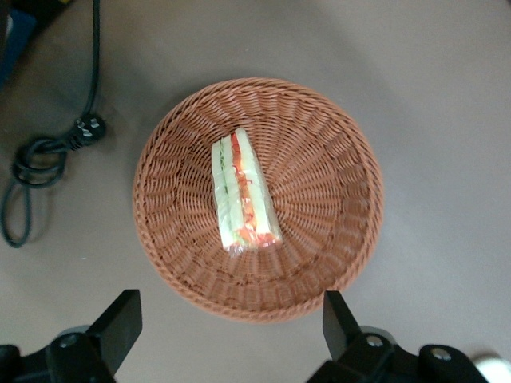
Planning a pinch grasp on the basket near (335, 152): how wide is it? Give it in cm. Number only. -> 29
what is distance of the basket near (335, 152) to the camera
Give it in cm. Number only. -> 38
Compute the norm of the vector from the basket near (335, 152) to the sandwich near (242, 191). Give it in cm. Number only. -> 14
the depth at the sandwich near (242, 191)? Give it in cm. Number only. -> 31
